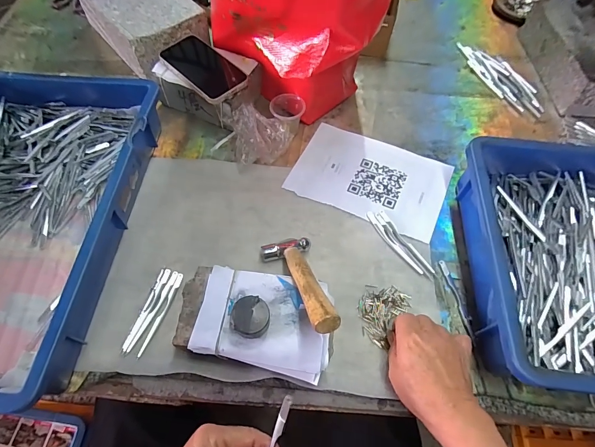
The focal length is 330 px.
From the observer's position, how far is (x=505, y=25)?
0.68m

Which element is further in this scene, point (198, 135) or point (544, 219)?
point (198, 135)

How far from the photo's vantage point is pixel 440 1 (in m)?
0.71

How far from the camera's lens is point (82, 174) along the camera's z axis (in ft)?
1.45

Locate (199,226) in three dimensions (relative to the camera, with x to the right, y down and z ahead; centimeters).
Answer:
(-13.4, 0.4, 43.8)

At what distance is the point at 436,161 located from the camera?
51.0 centimetres

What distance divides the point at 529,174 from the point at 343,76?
290 mm

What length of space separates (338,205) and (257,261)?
135mm

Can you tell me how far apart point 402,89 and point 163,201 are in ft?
1.42

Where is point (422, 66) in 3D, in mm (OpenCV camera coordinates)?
(218, -276, 620)

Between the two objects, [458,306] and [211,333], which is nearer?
[211,333]

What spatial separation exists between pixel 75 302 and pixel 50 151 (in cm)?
25.6

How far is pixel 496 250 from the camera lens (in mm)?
365

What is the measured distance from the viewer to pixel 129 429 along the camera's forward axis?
382 millimetres

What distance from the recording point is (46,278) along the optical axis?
376mm

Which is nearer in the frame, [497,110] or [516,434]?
[497,110]

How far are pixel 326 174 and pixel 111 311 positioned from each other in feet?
1.09

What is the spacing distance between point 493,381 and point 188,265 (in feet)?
1.20

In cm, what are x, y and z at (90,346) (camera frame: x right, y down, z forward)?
(-23.1, 13.6, 34.5)

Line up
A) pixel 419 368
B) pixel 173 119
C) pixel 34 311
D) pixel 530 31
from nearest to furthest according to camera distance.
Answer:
pixel 419 368, pixel 34 311, pixel 173 119, pixel 530 31

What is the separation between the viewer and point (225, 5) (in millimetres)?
437

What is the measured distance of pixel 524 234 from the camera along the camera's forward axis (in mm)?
419

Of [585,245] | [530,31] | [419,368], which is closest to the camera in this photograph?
[419,368]
